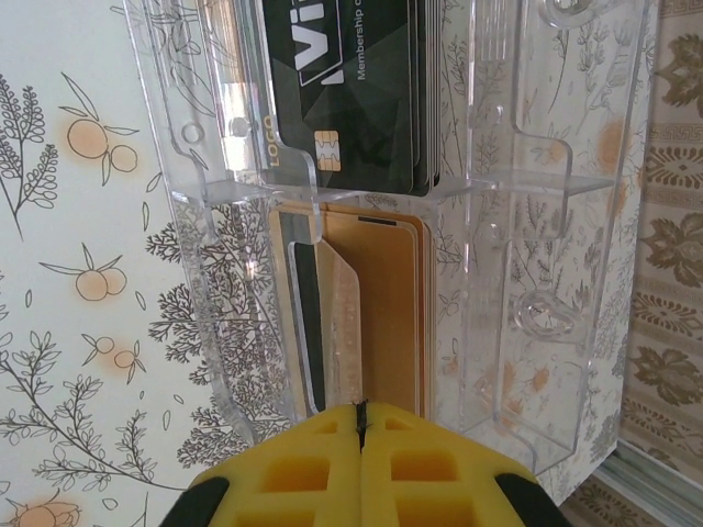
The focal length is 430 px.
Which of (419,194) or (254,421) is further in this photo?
(254,421)

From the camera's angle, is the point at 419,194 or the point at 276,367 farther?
the point at 276,367

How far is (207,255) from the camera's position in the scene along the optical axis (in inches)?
6.34

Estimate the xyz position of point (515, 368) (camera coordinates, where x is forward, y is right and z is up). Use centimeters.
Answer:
(30.2, 11.4, -7.4)

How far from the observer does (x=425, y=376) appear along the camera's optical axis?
13.1cm

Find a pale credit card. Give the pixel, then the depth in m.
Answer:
(393, 307), 0.126 m

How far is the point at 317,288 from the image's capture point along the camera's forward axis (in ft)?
0.46

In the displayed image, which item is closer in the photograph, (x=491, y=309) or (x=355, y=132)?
(x=355, y=132)

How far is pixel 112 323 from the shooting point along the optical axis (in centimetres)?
15.0

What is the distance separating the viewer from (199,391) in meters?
0.18

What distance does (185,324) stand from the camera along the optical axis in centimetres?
16.5

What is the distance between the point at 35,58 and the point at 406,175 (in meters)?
0.11

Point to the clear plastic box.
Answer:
(516, 220)

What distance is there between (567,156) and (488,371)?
146mm

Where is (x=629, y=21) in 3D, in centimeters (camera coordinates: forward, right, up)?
(25.7, 16.7, 14.6)

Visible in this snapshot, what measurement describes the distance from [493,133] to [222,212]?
146 millimetres

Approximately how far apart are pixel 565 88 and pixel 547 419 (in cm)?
25.5

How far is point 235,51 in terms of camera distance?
145mm

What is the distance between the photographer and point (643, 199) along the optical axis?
0.37 m
